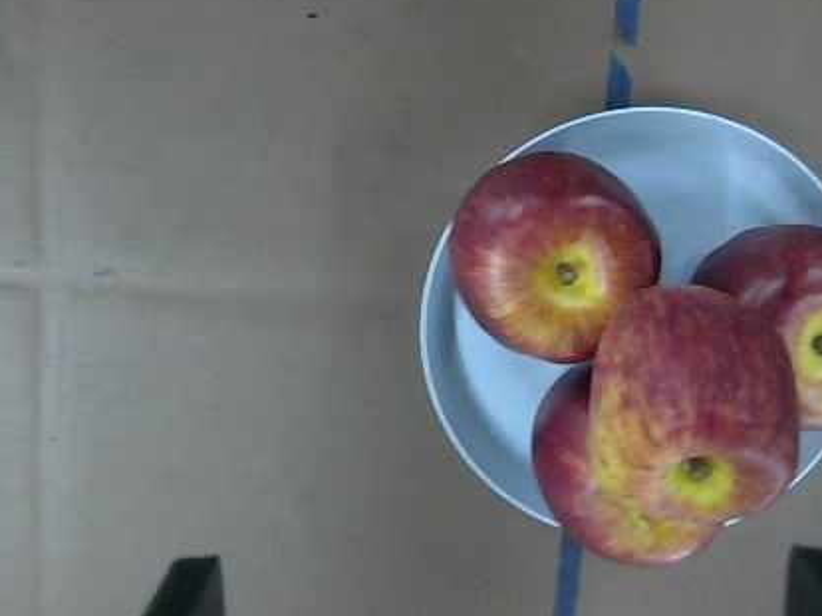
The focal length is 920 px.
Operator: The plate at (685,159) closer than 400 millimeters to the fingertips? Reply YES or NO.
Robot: YES
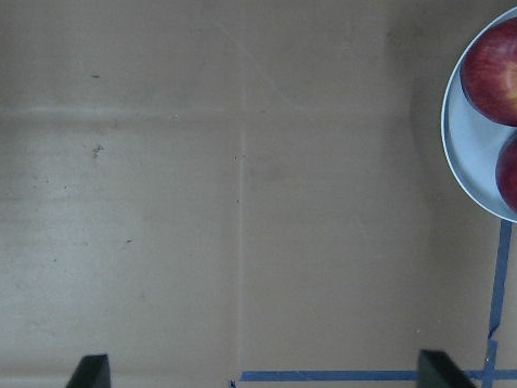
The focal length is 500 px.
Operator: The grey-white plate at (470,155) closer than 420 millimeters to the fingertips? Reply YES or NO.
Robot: YES
